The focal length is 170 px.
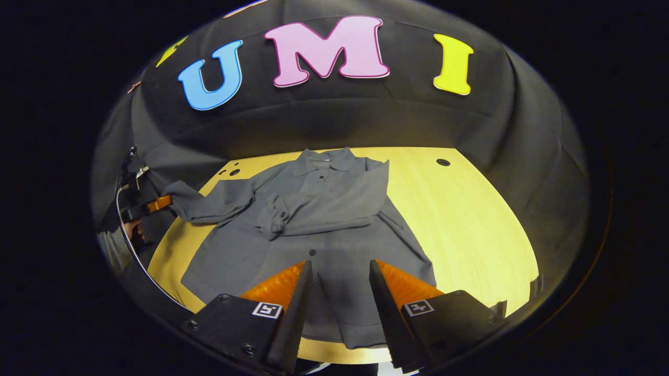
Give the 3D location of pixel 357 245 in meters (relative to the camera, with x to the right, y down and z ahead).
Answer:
(0.040, 0.112, 0.297)

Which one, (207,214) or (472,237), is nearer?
(472,237)

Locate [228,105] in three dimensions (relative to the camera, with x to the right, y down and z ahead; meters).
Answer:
(-0.400, -0.368, 0.444)

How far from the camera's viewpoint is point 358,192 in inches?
14.42

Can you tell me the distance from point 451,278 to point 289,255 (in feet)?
1.010

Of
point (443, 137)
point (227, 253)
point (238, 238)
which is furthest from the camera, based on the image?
point (443, 137)

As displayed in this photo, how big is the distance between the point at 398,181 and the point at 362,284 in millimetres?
327

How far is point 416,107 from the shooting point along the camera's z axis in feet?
1.503

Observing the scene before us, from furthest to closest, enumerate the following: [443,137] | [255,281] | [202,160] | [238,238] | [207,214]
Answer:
[202,160]
[443,137]
[207,214]
[238,238]
[255,281]

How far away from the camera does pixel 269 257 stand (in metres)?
0.292

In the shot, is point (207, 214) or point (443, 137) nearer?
point (207, 214)

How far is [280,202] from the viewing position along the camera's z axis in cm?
38.4

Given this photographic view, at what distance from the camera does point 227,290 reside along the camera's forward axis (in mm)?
219

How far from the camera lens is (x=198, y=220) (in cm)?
37.6

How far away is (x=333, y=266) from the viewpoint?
0.873 ft

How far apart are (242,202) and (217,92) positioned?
1.548ft

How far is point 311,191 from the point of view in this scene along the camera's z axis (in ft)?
1.505

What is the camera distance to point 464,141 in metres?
0.529

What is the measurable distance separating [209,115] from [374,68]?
0.645m

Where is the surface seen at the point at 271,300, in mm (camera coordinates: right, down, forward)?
(-40, 76, 78)

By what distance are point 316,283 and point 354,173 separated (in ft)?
1.194

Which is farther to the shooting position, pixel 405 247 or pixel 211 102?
pixel 211 102

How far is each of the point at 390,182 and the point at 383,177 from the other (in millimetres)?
61
